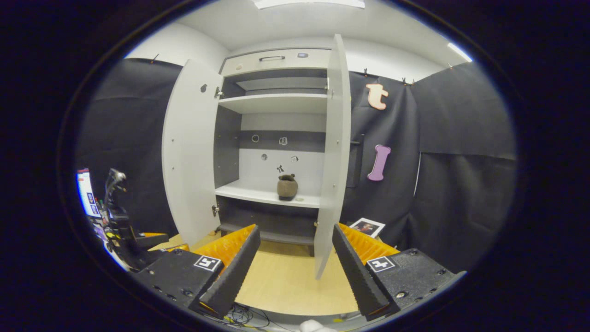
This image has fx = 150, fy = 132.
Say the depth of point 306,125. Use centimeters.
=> 78.6 cm from the camera.
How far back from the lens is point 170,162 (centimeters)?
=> 32.1 cm or so.
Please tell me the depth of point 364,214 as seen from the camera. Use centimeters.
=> Its depth is about 106.1 cm.
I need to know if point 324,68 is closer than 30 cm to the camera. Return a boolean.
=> False
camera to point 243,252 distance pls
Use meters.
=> The camera is 0.092 m from point 243,252.
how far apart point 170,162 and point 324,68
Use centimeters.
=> Close to 65.7 cm.
